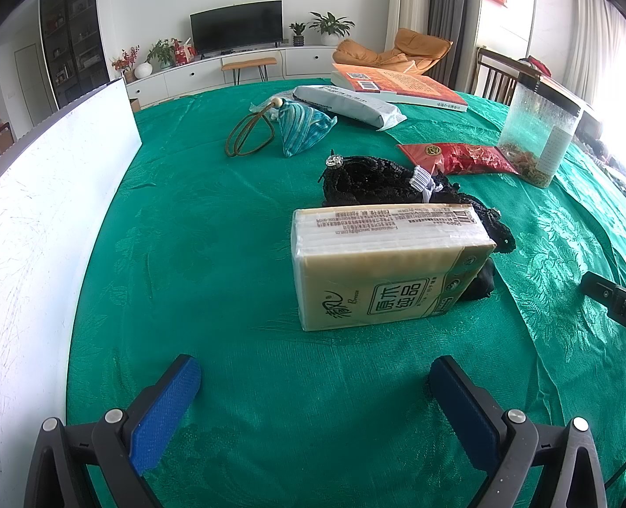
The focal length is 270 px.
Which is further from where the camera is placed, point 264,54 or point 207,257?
point 264,54

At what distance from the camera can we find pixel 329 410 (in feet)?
0.313

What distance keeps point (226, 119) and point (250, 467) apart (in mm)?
345

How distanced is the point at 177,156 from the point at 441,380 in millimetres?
286

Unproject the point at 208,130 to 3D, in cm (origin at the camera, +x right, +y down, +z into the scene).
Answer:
(-12.2, -14.9, 28.1)

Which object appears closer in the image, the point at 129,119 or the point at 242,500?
the point at 242,500

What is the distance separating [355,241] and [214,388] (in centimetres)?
8.4

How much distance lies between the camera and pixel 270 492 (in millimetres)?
72

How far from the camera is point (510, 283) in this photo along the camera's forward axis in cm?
13.6

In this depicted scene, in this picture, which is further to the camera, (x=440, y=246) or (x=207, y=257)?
(x=207, y=257)

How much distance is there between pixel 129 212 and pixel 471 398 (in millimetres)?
247

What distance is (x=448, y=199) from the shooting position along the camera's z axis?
13.6cm

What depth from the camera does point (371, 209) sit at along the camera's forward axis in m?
0.095

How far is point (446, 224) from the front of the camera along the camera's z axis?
91 millimetres

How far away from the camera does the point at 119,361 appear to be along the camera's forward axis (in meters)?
0.105

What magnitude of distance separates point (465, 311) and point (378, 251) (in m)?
0.079

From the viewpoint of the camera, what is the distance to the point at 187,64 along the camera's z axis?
75.72 inches

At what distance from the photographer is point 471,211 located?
0.096 m

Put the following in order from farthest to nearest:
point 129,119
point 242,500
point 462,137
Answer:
point 462,137
point 129,119
point 242,500

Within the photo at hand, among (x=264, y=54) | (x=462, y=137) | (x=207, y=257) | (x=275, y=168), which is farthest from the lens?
(x=264, y=54)

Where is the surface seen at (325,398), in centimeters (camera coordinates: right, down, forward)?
(0.5, 5.9, 9.9)

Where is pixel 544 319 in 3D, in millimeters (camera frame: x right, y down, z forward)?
(143, 36, 118)
